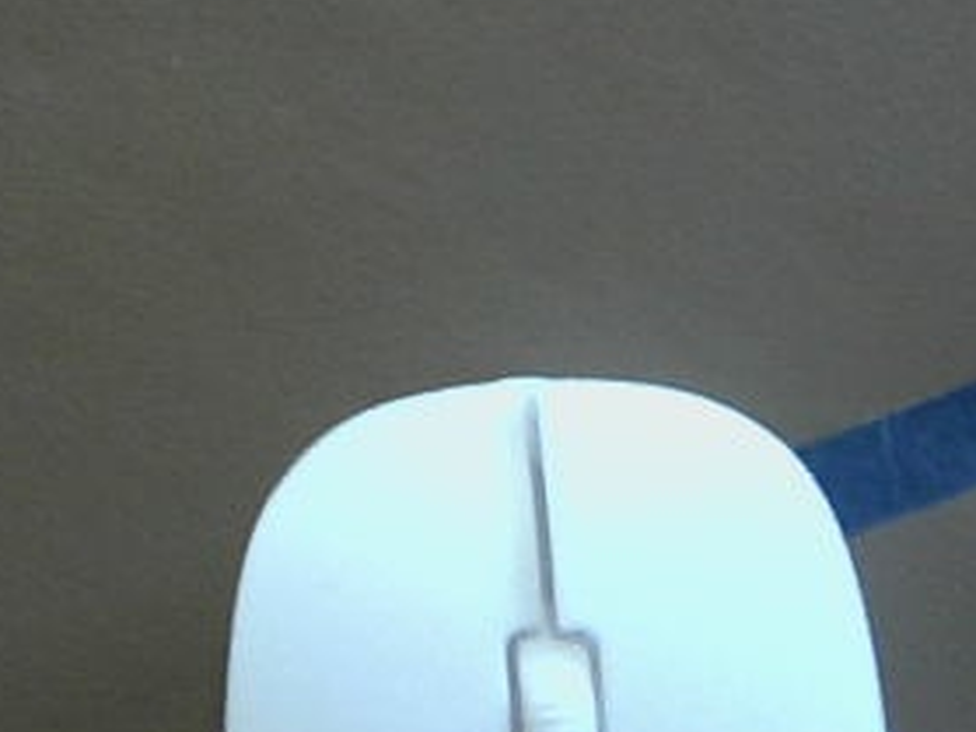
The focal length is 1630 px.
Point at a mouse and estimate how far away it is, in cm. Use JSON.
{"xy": [404, 730], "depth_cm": 13.5}
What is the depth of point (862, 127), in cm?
15.7
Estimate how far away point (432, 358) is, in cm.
15.7
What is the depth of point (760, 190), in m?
0.16
